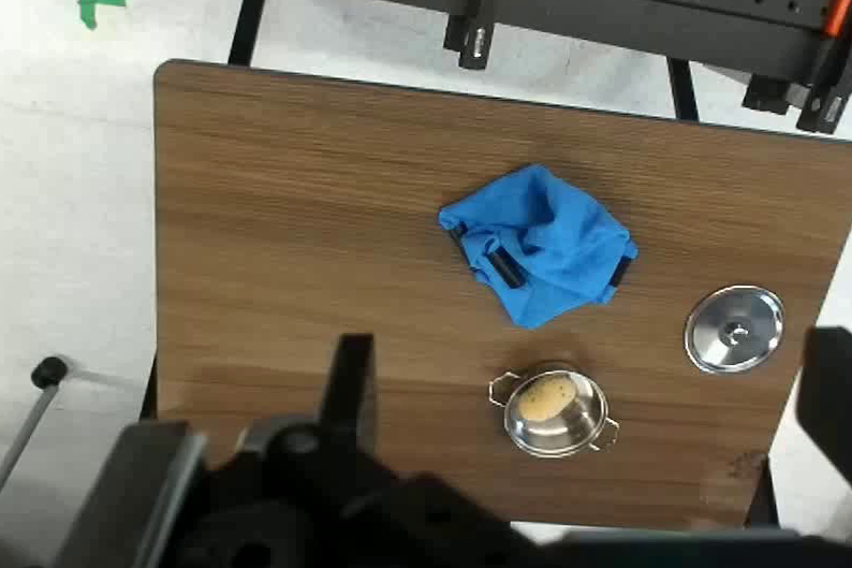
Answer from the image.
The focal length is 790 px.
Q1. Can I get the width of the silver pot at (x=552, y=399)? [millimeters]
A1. 100 millimeters

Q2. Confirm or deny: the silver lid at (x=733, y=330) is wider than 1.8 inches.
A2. Yes

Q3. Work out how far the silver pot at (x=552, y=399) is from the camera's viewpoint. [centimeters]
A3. 76 centimeters

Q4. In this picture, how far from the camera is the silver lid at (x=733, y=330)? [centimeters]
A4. 76 centimeters

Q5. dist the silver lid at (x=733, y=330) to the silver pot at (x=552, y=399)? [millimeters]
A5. 187 millimeters

